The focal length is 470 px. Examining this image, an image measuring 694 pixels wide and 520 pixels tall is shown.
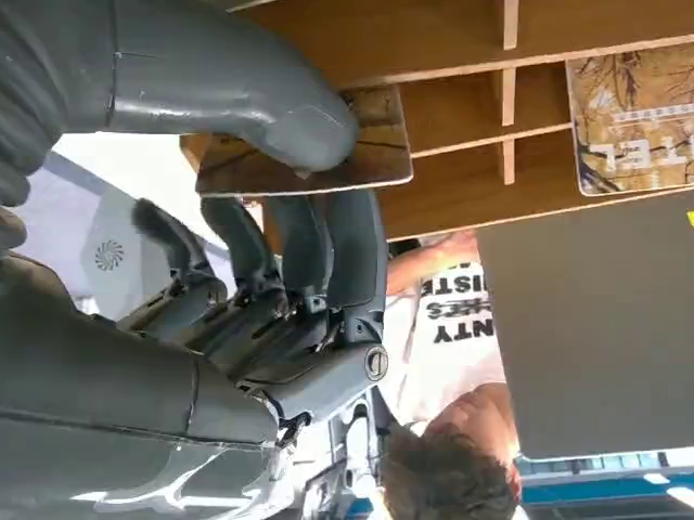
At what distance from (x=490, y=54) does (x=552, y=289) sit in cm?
22.9

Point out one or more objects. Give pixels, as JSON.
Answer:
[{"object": "brown card", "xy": [375, 163]}]

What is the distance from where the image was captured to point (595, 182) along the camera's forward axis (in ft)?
0.475

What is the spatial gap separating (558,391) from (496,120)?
207 millimetres

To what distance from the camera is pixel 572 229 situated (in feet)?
1.106

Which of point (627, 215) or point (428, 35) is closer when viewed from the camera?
point (428, 35)

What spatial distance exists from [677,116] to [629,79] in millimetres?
18

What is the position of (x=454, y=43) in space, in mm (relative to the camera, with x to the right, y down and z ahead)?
(31, -62, 133)

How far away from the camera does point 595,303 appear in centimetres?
31.1

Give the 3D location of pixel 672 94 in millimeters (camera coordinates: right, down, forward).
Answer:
(97, -49, 139)

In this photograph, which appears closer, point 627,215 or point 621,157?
point 621,157

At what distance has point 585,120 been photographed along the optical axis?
14.5 centimetres

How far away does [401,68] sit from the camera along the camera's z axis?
132 millimetres

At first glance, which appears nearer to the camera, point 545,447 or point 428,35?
point 428,35

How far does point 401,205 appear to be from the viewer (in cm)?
18.5

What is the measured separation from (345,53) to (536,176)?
0.277 feet

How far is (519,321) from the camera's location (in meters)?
0.316

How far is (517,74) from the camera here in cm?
15.6
